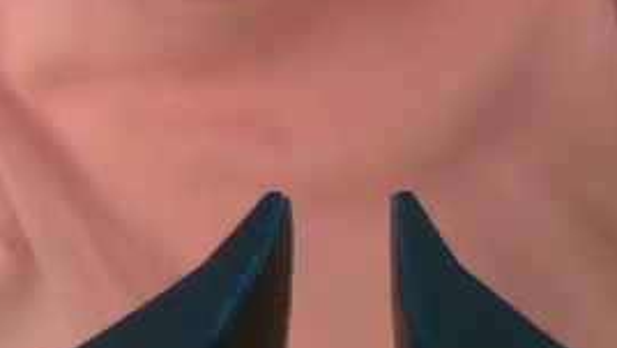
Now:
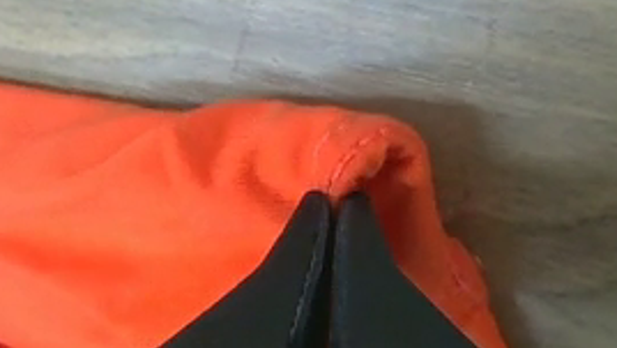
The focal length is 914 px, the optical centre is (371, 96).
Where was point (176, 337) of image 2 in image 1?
on the gripper
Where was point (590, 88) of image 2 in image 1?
out of view
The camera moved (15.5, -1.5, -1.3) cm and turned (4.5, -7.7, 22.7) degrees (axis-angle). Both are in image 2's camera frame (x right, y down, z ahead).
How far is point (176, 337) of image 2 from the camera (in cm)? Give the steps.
Match in image 1: it moves with the camera, so can't triangulate
Depth by eye ≈ 8.9 cm
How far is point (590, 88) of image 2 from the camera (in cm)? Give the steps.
Match in image 1: out of view, so can't triangulate
Depth by eye ≈ 15.2 cm
